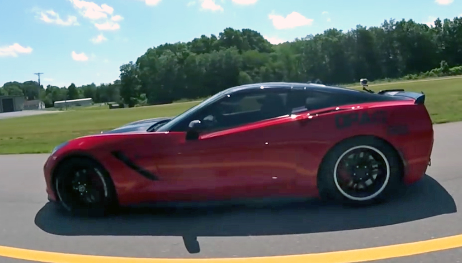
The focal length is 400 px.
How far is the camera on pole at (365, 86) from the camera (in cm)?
535.5
